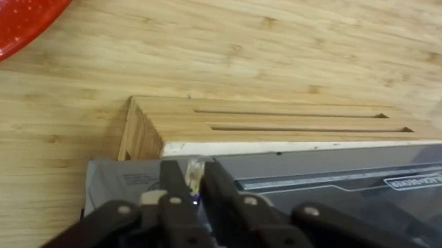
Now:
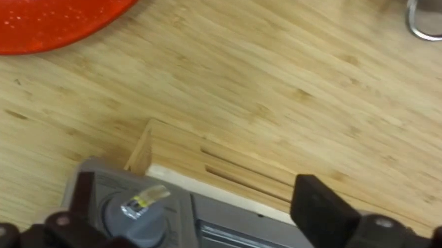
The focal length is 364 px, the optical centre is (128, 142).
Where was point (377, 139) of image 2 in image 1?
[339, 42]
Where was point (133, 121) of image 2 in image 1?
[114, 104]
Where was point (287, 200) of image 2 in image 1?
[290, 129]
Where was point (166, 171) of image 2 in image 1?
[182, 145]
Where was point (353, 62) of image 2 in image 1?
out of view
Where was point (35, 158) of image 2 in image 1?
[20, 181]
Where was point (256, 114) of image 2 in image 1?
[231, 55]
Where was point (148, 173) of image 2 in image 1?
[164, 153]
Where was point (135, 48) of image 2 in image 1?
[96, 25]
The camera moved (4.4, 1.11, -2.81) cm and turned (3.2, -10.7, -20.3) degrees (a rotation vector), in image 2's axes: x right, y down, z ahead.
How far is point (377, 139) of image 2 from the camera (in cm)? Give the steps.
In image 1: (339, 42)
Lens distortion: small
Corrected for the turn = (339, 42) rotated by (-3.2, 10.7, 20.3) degrees = (461, 153)
Disparity in x = 461 - 377 = 84 px
Pixels from centre = 461 - 128 = 333 px
Depth = (focal length × move right - pixels from centre × move ahead) / disparity = (364 × 4.4 - 333 × (-2.81)) / 84 = (1601.6 - (-935.73)) / 84 = 2537.33 / 84 = 30.2 cm
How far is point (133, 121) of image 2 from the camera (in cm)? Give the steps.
In image 1: (114, 104)
Lens distortion: small
Corrected for the turn = (114, 104) rotated by (-3.2, 10.7, 20.3) degrees = (192, 133)
Disparity in x = 192 - 133 = 59 px
Pixels from centre = 192 - 128 = 64 px
Depth = (focal length × move right - pixels from centre × move ahead) / disparity = (364 × 4.4 - 64 × (-2.81)) / 59 = (1601.6 - (-179.84)) / 59 = 1781.44 / 59 = 30.2 cm
